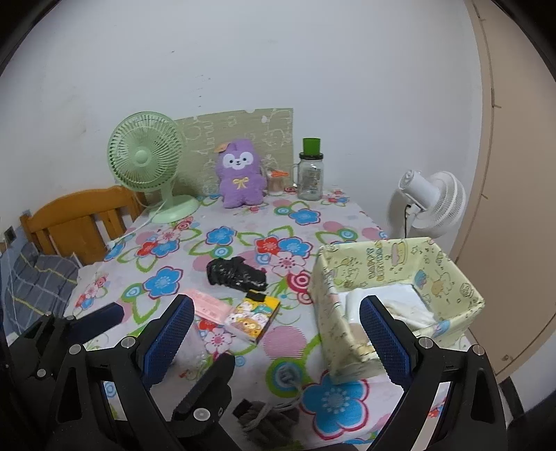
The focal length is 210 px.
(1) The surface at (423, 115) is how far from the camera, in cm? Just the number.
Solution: 63.8
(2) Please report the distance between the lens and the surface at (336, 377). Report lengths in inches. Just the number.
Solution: 7.4
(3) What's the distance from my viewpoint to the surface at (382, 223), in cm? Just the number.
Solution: 91.1
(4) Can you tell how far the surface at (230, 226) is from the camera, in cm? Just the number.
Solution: 53.4
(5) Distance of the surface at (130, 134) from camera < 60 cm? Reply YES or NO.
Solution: YES
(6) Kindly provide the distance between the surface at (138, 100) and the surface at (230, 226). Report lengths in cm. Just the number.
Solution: 57.2
